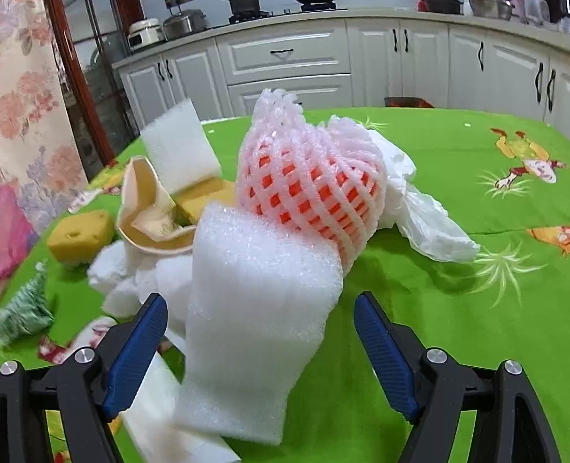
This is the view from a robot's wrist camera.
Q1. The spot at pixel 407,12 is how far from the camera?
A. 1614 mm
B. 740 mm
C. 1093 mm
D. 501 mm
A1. C

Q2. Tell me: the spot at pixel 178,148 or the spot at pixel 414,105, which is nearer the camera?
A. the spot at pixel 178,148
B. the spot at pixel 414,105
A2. A

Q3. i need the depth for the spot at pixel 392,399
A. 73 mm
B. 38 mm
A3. A

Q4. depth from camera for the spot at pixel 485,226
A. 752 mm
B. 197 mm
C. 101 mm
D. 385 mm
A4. B

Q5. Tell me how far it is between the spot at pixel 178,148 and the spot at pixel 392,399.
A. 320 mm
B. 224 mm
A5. B

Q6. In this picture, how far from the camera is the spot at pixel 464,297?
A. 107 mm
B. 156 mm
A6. B

